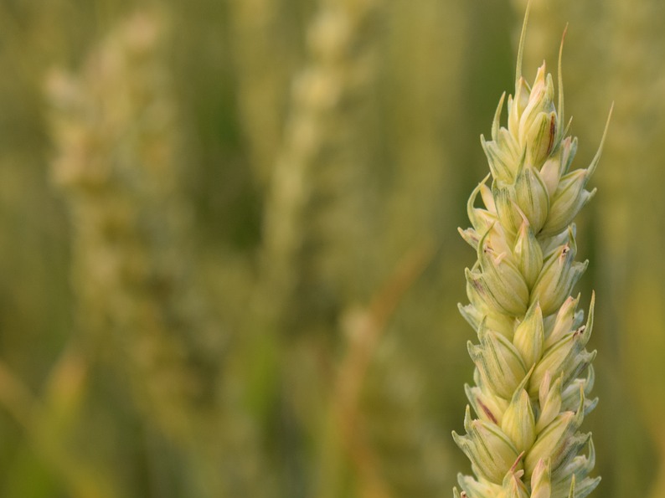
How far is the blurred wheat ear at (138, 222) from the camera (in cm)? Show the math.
Edges: (114, 26), (175, 434)
Actual size ~ 9.2 cm
Size in the image = sqrt((175 - 114)**2 + (434 - 26)**2) = 413 px
Focal length ~ 2180 px
Depth = focal length * actual size / size in the image = 2180 * 9.2 / 413 = 48.6 cm
